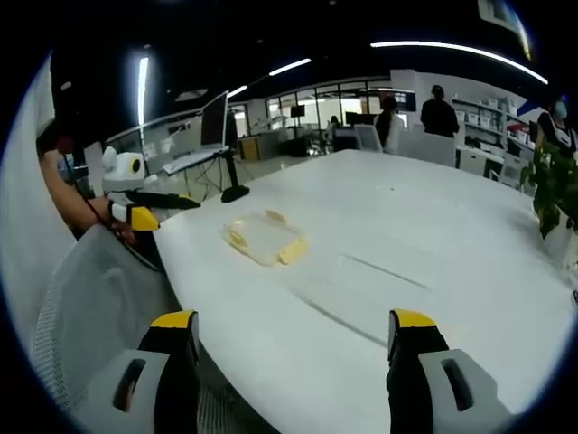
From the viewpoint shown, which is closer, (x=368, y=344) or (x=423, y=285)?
(x=368, y=344)

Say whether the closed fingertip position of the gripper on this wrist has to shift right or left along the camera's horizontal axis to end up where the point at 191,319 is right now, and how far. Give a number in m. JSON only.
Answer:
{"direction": "left", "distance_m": 0.065}

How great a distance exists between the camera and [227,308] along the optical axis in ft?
0.765

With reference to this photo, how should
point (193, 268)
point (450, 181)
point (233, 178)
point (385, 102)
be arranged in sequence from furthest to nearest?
point (385, 102), point (233, 178), point (450, 181), point (193, 268)

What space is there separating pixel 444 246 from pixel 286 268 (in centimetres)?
29.6

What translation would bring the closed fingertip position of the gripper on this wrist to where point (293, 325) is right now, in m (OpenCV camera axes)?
(-0.010, 0.066, 0.077)

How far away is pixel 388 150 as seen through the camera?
1893mm

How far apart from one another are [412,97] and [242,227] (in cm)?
372.5

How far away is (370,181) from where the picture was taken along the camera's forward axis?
0.608m

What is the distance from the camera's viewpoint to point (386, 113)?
190.1 cm

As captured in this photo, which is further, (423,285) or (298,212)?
(298,212)

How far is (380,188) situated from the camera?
1.760ft

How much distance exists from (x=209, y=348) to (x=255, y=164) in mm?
4771

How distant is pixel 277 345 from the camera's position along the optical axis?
7.15 inches

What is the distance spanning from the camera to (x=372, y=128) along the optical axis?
5.824ft

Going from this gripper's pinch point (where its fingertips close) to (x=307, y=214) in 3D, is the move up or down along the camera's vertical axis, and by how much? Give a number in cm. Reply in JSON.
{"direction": "up", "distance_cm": 7.4}

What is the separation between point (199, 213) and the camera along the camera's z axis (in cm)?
53.2

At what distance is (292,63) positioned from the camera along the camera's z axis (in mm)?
3427

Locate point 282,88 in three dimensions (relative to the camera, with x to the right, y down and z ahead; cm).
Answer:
(-29.6, -417.2, 486.4)

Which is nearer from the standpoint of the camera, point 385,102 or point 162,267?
point 162,267

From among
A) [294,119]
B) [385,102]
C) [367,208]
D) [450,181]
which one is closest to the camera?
[367,208]

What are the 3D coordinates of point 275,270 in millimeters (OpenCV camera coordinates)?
(-25, 75, 292)

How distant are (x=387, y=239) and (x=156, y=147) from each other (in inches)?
225.87

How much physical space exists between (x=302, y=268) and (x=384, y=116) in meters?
2.425

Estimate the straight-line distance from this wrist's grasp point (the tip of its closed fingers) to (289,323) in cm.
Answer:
10.4

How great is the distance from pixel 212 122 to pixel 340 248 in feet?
2.543

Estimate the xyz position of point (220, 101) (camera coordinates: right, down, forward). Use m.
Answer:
(-0.297, -0.507, 0.645)
